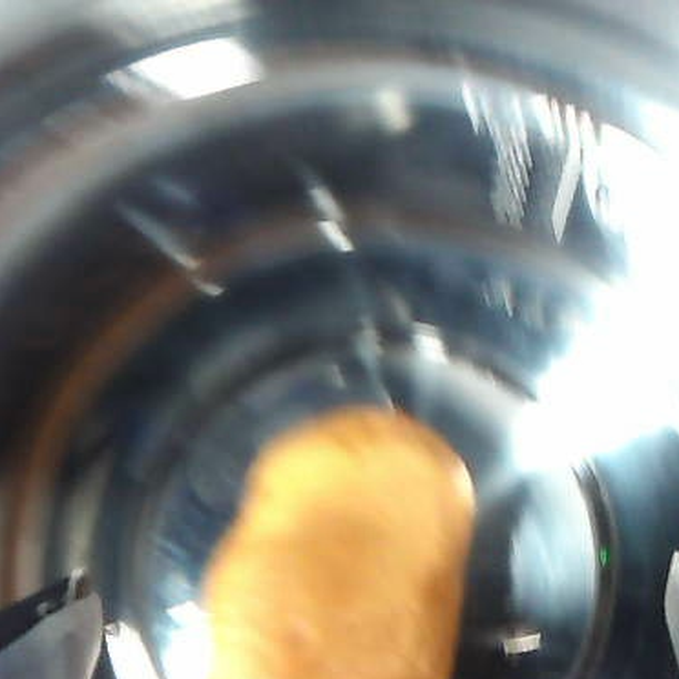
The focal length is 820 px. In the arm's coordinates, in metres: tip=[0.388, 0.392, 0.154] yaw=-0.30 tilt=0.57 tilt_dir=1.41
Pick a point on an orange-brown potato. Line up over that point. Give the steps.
Orange-brown potato: pixel (336, 570)
Where the gripper would land: (399, 594)
Error right in the picture ≈ -0.012 m
Error up in the picture ≈ 0.005 m
Picture right, in the arm's axes = (cos(yaw), sin(yaw)) = (cos(-0.30), sin(-0.30)) = (0.955, -0.296)
Picture up, in the arm's axes = (-sin(yaw), cos(yaw)) = (0.296, 0.955)
Move = error right * picture right + error up * picture up = -0.012 * (0.955, -0.296) + 0.005 * (0.296, 0.955) = (-0.010, 0.008) m
Target = tip + move = (0.388, 0.392) + (-0.010, 0.008) = (0.378, 0.400) m
Distance to move = sqrt((-0.010)^2 + 0.008^2) = 0.013 m
Lined up to begin with (within 0.02 m)? 0.013 < 0.02, so yes
